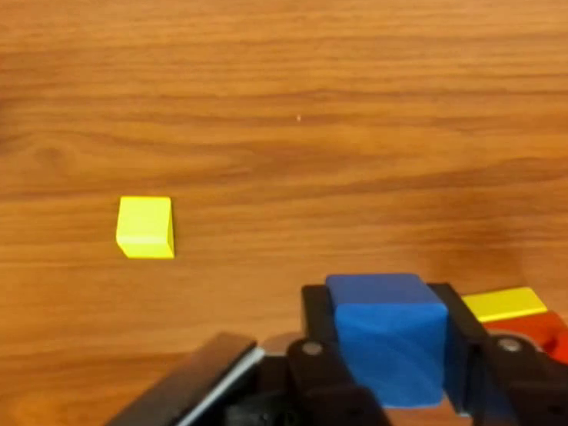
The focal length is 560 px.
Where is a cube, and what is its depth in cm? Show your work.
Location: (389, 352)
Endpoints: (386, 274), (391, 407)
Apparent span = √((391 - 386)² + (407 - 274)²) = 133 px
True span ≈ 4.0 cm
Distance = focal length × true span / apparent span = 560 × 4.0 / 133 = 16.8 cm
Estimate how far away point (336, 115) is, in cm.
31.4
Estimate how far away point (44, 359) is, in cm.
39.2
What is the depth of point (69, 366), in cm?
39.5
